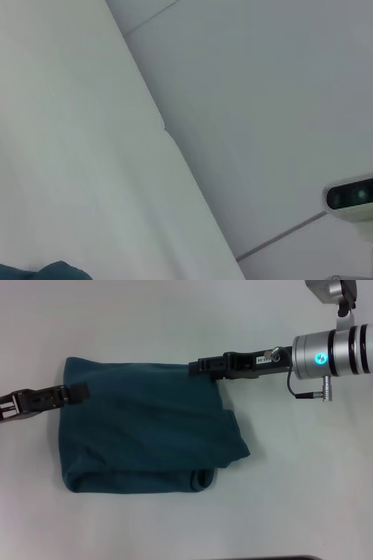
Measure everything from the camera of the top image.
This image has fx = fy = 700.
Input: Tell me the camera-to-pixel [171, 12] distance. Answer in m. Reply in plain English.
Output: I'd say 1.059 m.
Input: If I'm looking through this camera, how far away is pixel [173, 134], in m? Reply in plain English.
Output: Estimated at 1.018 m.
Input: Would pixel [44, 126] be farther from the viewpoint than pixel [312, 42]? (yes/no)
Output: no
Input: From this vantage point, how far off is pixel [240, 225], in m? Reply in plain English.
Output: Estimated at 0.961 m.
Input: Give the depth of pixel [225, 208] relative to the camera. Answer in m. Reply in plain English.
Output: Estimated at 0.971 m.
